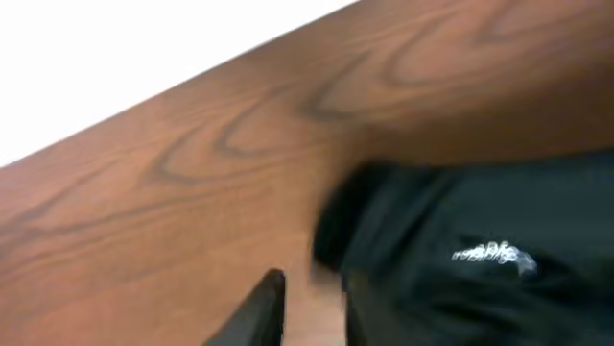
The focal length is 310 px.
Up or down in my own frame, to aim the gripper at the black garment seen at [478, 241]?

down

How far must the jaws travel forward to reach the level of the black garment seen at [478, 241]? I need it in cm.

16.2 cm

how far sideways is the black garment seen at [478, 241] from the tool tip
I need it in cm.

right: 15.9 cm

